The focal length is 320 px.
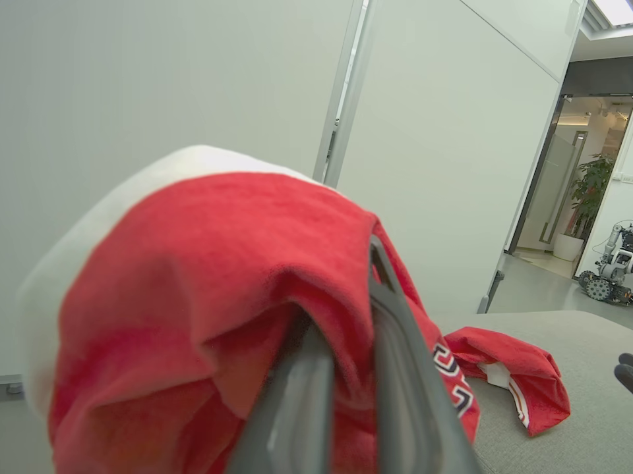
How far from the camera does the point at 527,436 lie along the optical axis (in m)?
0.42

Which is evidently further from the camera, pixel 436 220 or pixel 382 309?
pixel 436 220

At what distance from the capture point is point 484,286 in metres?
1.44

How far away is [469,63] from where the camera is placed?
998mm

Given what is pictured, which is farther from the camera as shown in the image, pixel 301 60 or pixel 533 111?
pixel 533 111

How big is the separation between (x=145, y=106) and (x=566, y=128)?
16.491ft

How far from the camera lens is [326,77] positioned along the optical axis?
0.80m

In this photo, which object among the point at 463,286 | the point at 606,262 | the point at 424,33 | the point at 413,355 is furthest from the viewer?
the point at 606,262

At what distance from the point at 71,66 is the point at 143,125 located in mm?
143

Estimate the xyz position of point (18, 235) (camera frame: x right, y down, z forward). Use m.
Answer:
(-0.555, -0.003, 0.624)

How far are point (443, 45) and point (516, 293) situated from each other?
8.181 ft

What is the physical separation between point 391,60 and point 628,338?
3.481 ft

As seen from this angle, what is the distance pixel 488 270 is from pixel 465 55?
0.92 metres

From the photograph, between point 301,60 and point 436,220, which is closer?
point 301,60

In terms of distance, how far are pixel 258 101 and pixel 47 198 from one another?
0.46 metres

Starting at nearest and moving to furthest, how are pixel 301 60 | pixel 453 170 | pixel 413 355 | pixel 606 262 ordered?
1. pixel 413 355
2. pixel 301 60
3. pixel 453 170
4. pixel 606 262

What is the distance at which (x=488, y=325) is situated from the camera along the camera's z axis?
749 mm

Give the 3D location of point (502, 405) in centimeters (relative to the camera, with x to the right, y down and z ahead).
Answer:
(28.6, 26.1, 47.6)

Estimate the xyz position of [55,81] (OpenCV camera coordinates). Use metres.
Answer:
(-0.451, -0.270, 0.567)

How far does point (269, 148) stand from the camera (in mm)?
791

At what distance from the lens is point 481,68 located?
1.03 metres

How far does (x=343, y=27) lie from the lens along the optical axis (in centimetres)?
77.2

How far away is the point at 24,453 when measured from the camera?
61.2cm
